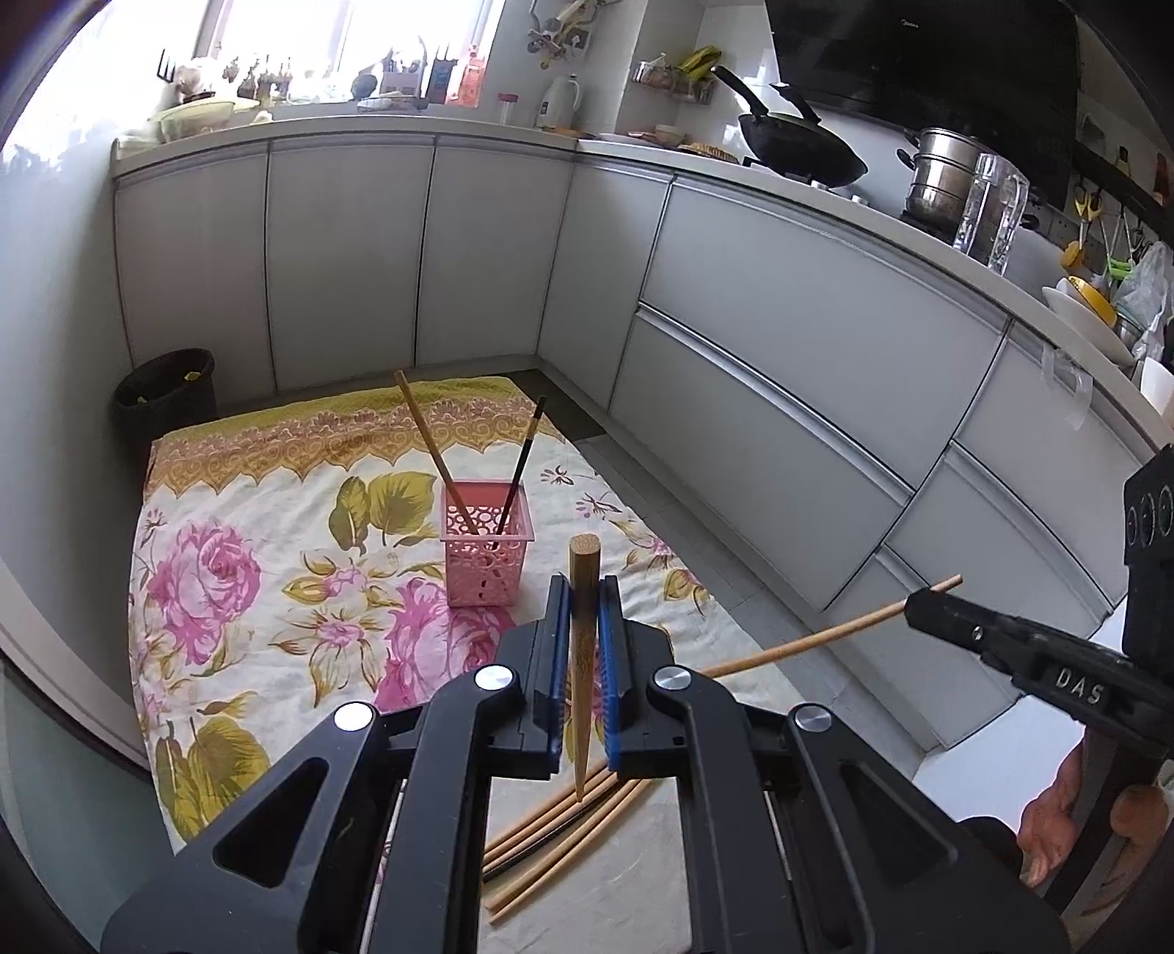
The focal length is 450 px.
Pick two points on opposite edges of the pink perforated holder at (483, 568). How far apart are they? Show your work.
True size ≈ 11.7 cm
Edge pixels: (486, 480), (488, 605)
Size in the image = sqrt((488 - 486)^2 + (605 - 480)^2) = 125 px
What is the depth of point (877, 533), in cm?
66.1
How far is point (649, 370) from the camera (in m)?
1.04
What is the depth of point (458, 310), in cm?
115.7
